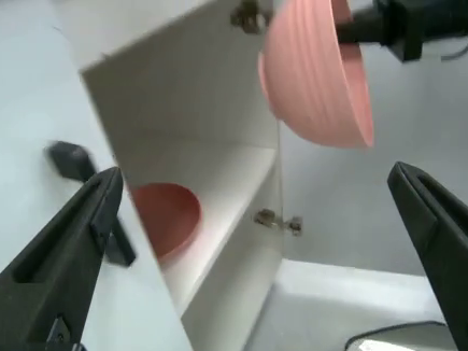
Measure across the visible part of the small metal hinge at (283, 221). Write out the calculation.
Physical span ≈ 10.2 cm
Edges: (256, 213), (302, 228)
Span in the image = √((302 - 256)² + (228 - 213)²) = 48 px
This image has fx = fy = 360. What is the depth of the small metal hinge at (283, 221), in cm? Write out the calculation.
Distance = focal length × physical span / span in the image = 360 × 10.2 / 48 = 76.5 cm
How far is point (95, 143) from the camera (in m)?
0.244
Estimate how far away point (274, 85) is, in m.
0.298
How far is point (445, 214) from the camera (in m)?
0.097
